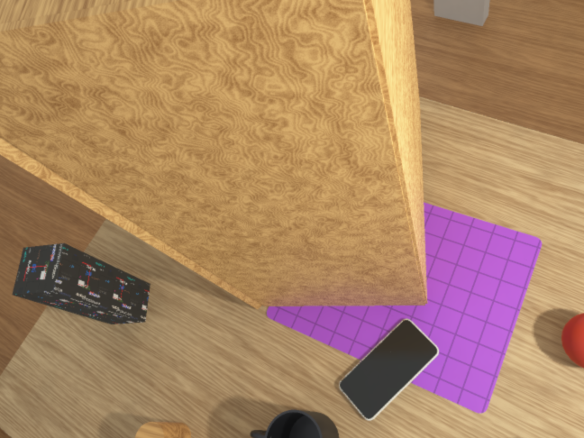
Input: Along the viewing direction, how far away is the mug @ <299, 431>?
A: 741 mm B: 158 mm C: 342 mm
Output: A
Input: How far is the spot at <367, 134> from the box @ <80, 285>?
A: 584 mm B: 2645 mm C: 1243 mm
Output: A
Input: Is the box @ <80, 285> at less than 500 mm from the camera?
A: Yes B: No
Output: B
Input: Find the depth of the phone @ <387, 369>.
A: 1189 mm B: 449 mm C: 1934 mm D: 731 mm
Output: D
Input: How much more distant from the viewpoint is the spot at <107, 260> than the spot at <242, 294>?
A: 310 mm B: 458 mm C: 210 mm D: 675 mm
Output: C
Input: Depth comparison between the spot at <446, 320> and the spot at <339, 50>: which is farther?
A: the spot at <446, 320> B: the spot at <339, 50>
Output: A
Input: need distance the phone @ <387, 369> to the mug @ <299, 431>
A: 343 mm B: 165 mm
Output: B
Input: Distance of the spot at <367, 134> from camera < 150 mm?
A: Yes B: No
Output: B
